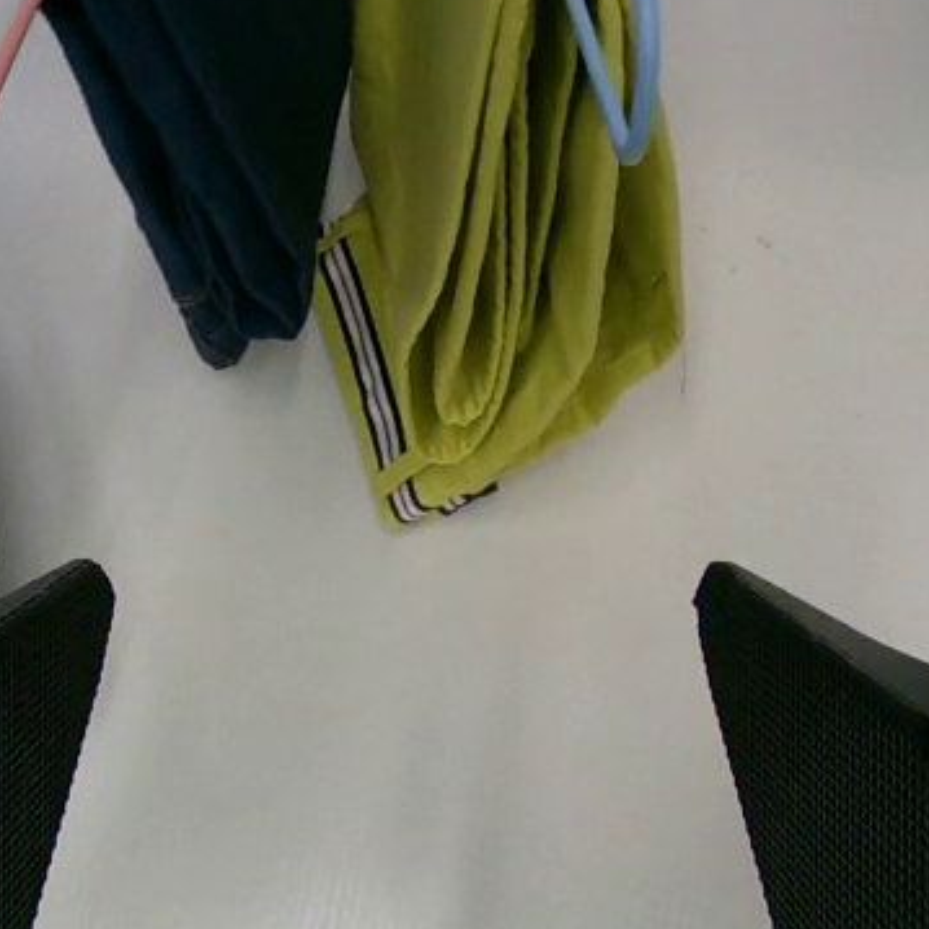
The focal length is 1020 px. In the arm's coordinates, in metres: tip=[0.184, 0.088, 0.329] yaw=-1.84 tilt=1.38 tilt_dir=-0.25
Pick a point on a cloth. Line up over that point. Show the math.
Cloth: pixel (197, 3)
Going straight down, the gripper lands at: (490, 855)
Gap right in the picture ≈ -0.073 m
Gap up in the picture ≈ 0.220 m
Picture right, in the arm's axes = (cos(yaw), sin(yaw)) = (cos(-1.84), sin(-1.84)) = (-0.266, -0.964)
Picture up, in the arm's axes = (-sin(yaw), cos(yaw)) = (0.964, -0.266)
Move = gap right · picture right + gap up · picture up = -0.073 · (-0.266, -0.964) + 0.220 · (0.964, -0.266) = (0.231, 0.012) m
New position = tip + move = (0.184, 0.088) + (0.231, 0.012) = (0.415, 0.100) m
Distance to move = √(0.231² + 0.012²) = 0.231 m
Lined up before moving (within 0.02 m)? 0.231 ≥ 0.02, so no
